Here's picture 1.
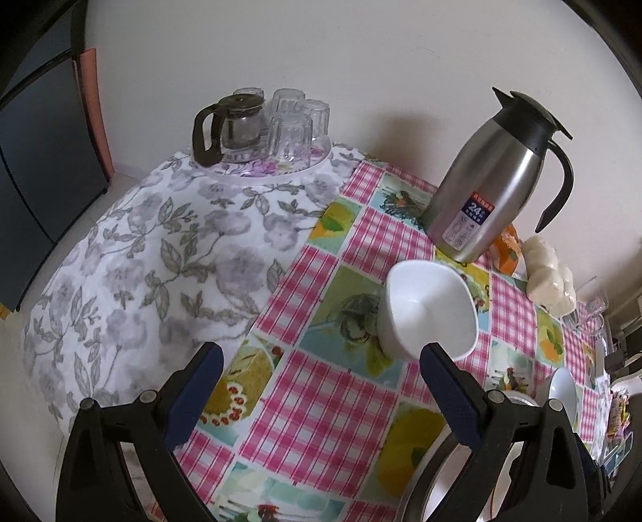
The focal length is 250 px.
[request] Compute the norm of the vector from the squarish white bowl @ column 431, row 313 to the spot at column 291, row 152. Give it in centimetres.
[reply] 31.5
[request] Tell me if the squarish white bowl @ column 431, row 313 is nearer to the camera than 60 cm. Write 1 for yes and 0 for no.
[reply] 1
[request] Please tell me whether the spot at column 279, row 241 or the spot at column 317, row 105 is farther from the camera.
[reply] spot at column 317, row 105
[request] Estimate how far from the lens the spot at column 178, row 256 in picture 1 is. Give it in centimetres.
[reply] 27.2
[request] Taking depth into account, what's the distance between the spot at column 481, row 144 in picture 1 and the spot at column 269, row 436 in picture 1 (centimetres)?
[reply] 40.5
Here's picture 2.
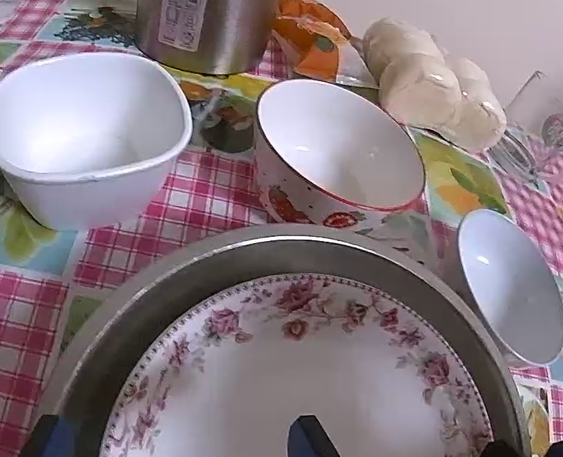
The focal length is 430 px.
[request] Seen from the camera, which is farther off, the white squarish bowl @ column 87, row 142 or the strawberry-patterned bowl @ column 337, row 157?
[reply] strawberry-patterned bowl
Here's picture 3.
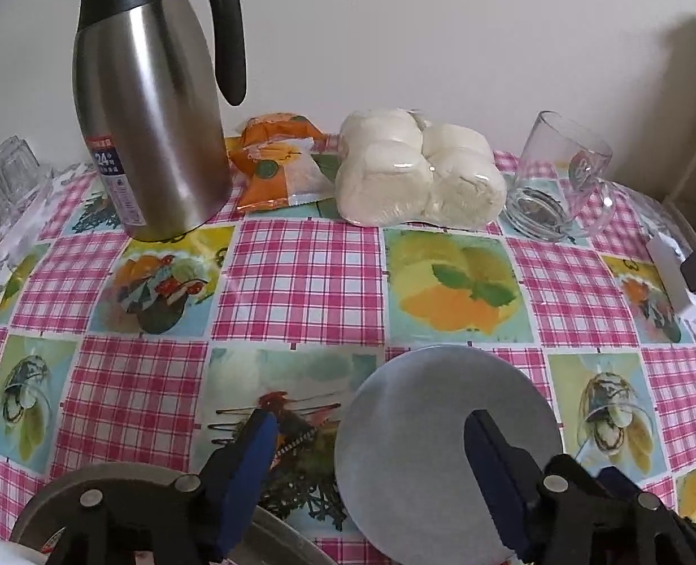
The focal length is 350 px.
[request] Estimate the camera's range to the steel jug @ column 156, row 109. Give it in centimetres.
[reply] 20.9
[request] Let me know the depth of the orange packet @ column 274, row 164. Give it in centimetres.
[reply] 28.9
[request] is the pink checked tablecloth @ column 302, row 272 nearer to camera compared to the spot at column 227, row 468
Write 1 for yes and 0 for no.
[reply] 0
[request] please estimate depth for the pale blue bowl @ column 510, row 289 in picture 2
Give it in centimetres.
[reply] 29.8
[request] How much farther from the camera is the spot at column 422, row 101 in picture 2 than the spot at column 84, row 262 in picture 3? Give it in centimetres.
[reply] 11.1
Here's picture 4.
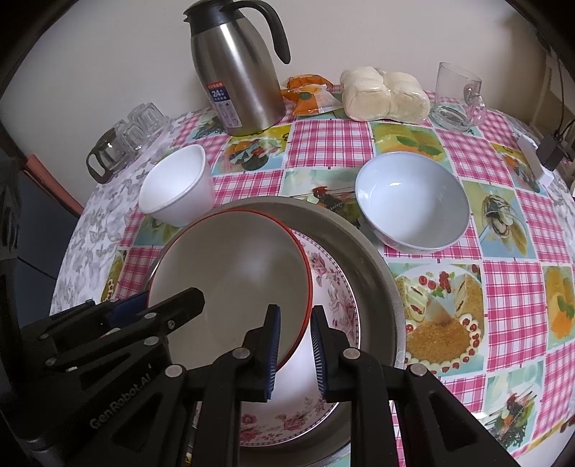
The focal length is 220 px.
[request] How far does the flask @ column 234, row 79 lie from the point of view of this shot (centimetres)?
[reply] 24.9
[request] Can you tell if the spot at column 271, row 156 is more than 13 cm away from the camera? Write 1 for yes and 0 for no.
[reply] 1
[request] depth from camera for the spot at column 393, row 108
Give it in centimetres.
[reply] 26.5
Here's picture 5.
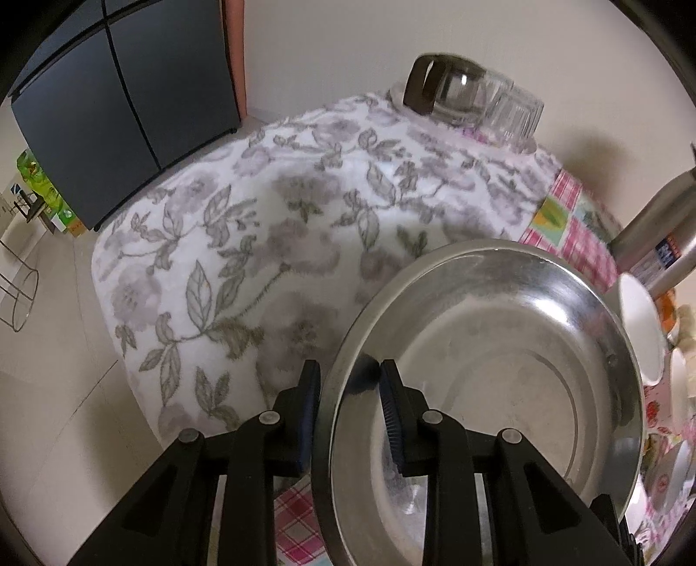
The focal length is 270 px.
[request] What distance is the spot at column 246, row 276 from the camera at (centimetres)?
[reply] 19.8
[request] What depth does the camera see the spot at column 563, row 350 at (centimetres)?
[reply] 14.3
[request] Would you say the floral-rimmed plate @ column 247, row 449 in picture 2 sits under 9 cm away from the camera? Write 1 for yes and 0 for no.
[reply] 0
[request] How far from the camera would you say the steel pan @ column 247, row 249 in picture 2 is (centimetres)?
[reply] 18.4
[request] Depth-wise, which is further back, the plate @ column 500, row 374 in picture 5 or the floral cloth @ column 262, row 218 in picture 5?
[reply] floral cloth
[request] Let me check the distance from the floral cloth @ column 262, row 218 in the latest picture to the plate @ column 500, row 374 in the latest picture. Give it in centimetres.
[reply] 22.4
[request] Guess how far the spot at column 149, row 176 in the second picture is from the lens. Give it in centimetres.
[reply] 20.3
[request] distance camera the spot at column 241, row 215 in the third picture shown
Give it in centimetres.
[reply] 31.1
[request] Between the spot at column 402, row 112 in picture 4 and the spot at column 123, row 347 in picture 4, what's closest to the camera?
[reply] spot at column 123, row 347 in picture 4
